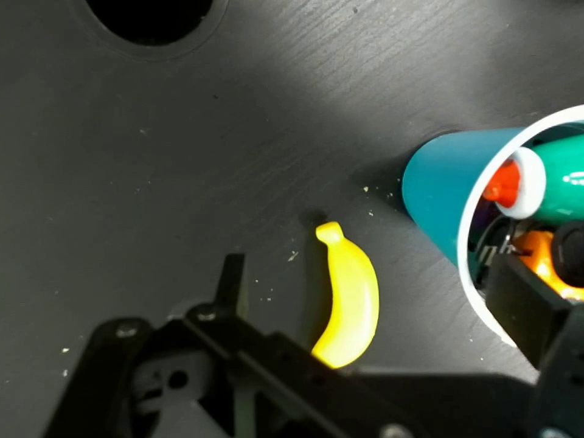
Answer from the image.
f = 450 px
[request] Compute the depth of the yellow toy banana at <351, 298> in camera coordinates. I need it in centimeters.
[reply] 27.9 cm.
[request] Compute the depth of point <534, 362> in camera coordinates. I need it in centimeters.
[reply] 13.4 cm.
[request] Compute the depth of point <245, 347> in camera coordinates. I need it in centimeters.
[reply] 9.5 cm.
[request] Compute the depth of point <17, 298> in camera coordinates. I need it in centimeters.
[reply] 28.0 cm.
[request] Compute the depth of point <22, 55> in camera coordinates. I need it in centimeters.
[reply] 24.2 cm.
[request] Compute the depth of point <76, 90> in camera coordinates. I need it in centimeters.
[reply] 25.0 cm.
